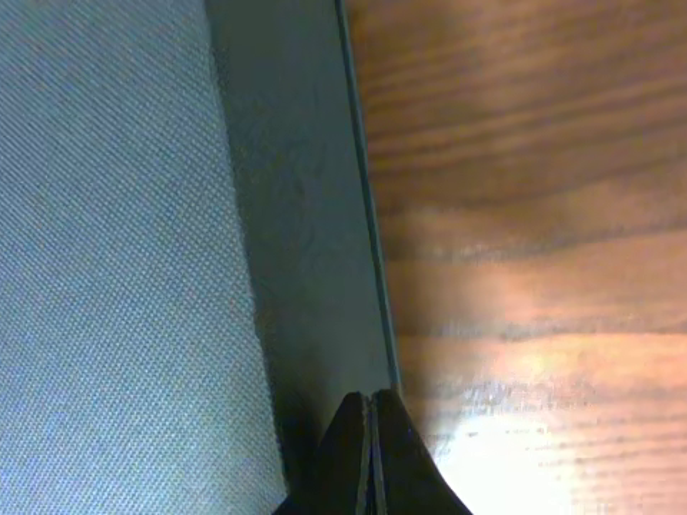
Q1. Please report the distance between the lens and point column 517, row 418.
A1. Approximately 143 mm.

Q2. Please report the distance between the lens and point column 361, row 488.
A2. Approximately 62 mm.

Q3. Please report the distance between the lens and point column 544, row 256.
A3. Approximately 136 mm.

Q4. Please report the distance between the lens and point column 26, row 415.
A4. Approximately 106 mm.

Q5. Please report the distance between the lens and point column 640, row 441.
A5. Approximately 132 mm.

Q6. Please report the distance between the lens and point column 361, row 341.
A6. Approximately 128 mm.

